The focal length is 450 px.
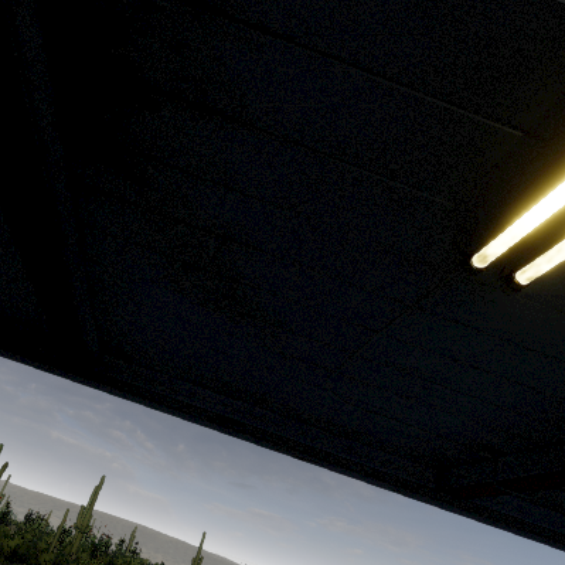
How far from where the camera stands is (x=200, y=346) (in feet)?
11.1

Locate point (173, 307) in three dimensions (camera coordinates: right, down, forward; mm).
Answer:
(-745, 189, 2983)

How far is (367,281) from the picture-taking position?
2316mm

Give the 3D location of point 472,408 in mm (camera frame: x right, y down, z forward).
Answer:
(1264, 883, 3172)

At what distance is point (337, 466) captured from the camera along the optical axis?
4084 mm

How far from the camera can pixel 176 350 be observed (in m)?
3.55

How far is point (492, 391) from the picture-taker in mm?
2922

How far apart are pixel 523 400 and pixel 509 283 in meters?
1.46

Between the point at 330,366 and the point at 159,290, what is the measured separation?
127 cm

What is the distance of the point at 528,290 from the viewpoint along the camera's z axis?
2135 mm

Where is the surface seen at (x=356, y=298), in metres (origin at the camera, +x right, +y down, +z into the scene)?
(0.37, 0.10, 2.45)

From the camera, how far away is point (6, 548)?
79.7 feet

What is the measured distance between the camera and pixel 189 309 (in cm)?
295

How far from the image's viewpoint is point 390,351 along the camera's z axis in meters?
2.81
